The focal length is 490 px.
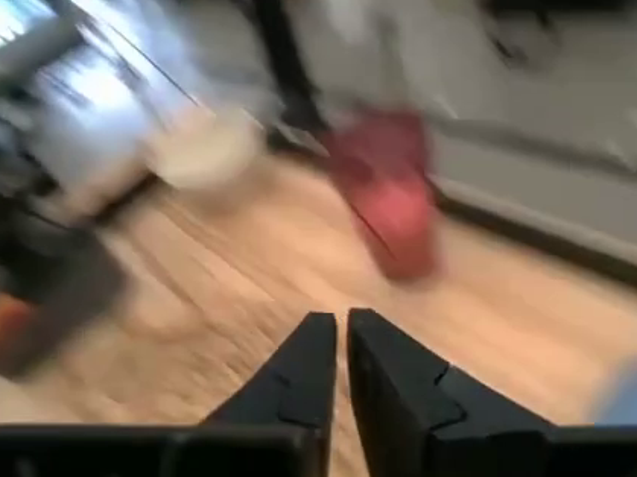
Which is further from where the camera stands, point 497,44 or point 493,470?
point 497,44

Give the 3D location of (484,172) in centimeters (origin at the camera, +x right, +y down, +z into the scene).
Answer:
(60.7, -24.3, 184.0)

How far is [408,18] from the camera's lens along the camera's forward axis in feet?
9.10

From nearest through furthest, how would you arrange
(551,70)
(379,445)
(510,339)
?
1. (379,445)
2. (510,339)
3. (551,70)

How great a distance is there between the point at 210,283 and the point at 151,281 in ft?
0.29

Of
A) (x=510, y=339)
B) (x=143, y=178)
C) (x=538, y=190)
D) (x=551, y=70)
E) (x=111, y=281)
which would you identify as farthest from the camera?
(x=551, y=70)

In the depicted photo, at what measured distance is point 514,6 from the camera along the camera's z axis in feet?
7.65

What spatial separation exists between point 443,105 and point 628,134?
70.4cm

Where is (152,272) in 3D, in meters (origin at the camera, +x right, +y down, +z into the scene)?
(-0.205, 0.042, 0.603)

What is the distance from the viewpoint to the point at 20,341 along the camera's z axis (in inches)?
21.64

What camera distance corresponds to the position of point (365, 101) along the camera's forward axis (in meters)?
2.33

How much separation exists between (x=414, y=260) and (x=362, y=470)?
0.19 m

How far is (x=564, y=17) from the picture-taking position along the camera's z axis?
228.9 centimetres

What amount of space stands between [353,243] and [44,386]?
1.222ft

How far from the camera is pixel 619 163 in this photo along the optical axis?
1663 millimetres

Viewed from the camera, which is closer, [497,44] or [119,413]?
[119,413]

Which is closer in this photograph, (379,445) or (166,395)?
(379,445)

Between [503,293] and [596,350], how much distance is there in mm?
84

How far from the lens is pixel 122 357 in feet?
1.68

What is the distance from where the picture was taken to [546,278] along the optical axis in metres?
0.44

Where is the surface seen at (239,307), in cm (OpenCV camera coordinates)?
(-8.3, 7.2, 51.4)

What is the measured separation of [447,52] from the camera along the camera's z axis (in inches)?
94.57

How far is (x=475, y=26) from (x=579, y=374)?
2473 millimetres
